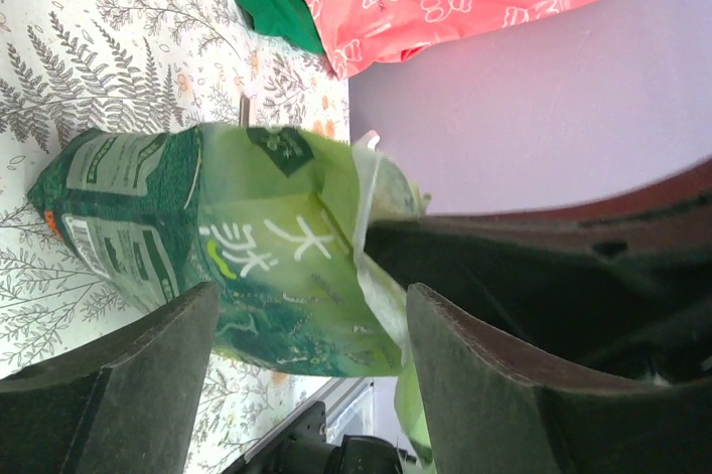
Closer to the TCP: the green cloth near [280, 25] or the litter bag near [227, 204]?
Answer: The litter bag
